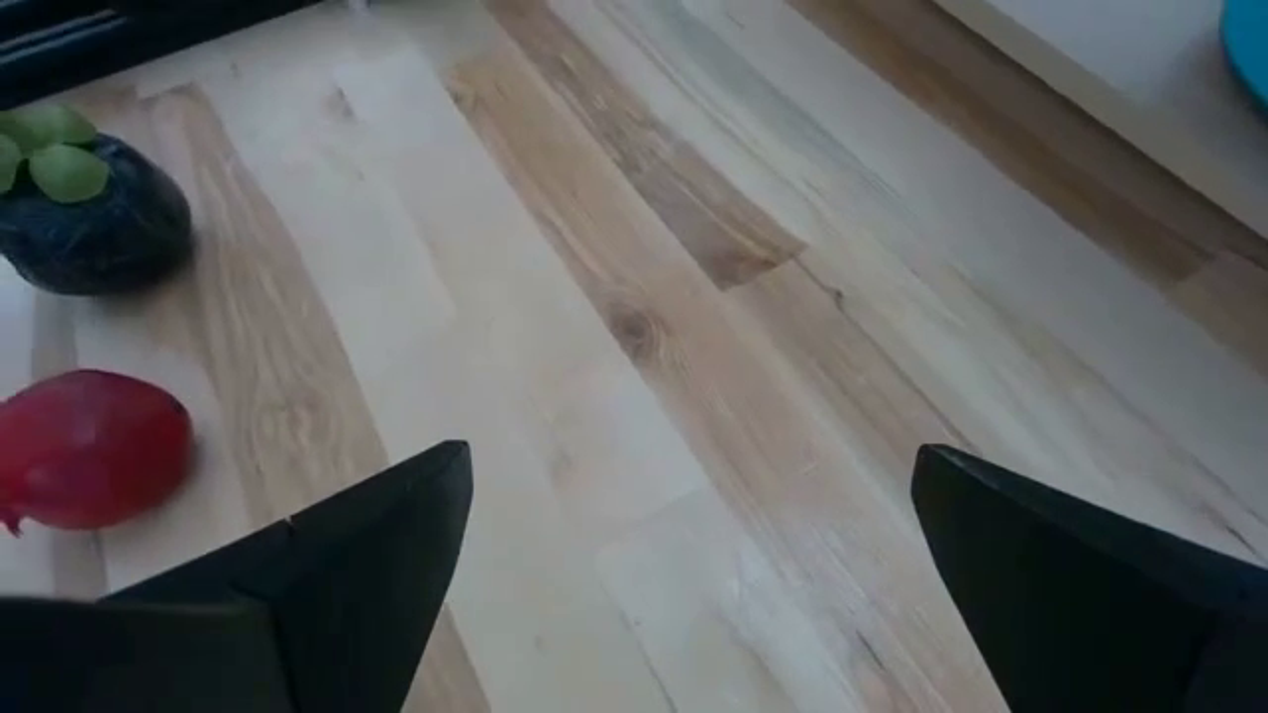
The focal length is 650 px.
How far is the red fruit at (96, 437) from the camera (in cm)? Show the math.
True span: about 4.7 cm
Edges: (96, 371), (96, 527)
Span in pixels = 527 - 371 = 156 px
Distance = focal length * true span / span in pixels = 650 * 4.7 / 156 = 19.6 cm
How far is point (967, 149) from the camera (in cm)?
26.8
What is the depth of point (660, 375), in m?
0.222
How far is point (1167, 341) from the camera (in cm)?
21.6
